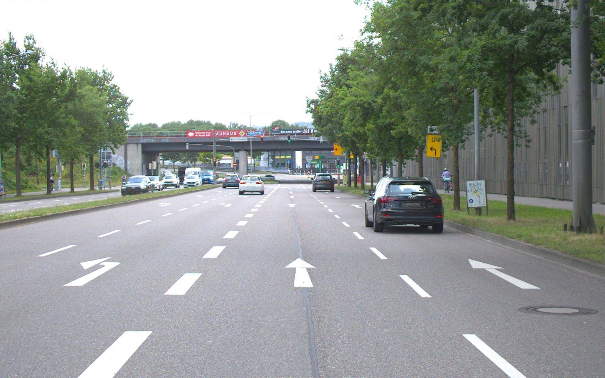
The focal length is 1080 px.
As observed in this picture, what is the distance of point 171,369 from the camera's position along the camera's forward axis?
8254 millimetres

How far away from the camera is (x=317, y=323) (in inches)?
432

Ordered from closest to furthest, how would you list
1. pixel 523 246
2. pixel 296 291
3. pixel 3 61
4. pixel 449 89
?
pixel 296 291
pixel 523 246
pixel 449 89
pixel 3 61

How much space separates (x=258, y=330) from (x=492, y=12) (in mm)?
22815

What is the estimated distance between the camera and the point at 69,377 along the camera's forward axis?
7.94 m

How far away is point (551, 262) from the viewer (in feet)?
61.2

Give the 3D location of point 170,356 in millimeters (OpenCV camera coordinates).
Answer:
(-1059, 1390, 8825)

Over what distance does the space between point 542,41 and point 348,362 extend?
19977 mm

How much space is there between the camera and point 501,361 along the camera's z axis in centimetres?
870

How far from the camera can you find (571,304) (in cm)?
1256

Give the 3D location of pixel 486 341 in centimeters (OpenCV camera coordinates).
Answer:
(169, 142, 981)

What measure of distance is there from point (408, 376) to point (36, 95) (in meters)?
72.4

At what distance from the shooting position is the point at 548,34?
27.5 meters

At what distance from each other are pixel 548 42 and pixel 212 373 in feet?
73.4

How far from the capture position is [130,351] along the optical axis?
9007 millimetres

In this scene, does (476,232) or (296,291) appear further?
(476,232)

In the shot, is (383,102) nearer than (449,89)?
No

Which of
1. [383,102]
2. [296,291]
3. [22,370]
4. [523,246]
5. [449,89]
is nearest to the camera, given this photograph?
[22,370]

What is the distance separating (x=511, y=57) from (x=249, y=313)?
21.0 m

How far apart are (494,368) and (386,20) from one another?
33475 millimetres

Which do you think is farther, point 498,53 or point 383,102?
point 383,102

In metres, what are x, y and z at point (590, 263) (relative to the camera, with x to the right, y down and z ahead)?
(4.61, 1.23, 17.18)

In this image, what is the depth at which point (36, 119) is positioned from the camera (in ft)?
256
